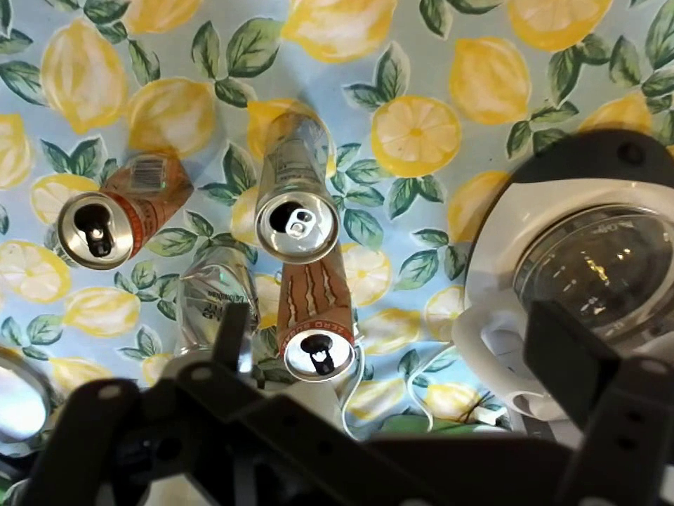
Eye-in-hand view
lens-to-spot at pixel (240, 118) distance = 43.9 cm
greater camera distance (the spot at pixel (662, 47), the spot at pixel (328, 241)) = the spot at pixel (662, 47)
closest between the spot at pixel (282, 148) and the spot at pixel (656, 297) = the spot at pixel (282, 148)
foreground pick, the spot at pixel (18, 440) vs the spot at pixel (220, 24) = the spot at pixel (220, 24)
the spot at pixel (282, 148) ↔ the spot at pixel (328, 241) distance = 7.6 cm
